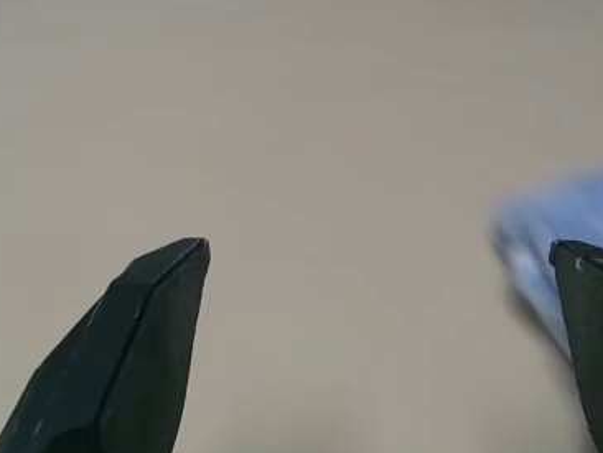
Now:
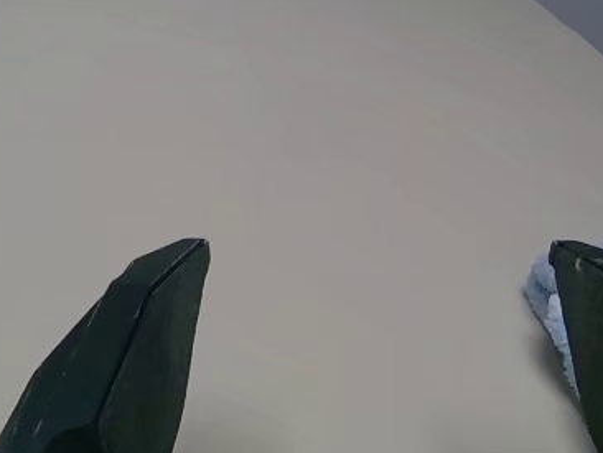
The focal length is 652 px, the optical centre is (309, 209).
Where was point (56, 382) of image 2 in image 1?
on the gripper
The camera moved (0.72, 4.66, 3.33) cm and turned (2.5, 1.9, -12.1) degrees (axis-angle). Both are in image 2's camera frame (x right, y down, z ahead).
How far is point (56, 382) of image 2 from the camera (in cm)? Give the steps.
In image 1: it moves with the camera, so can't triangulate
Estimated depth ≈ 7.8 cm
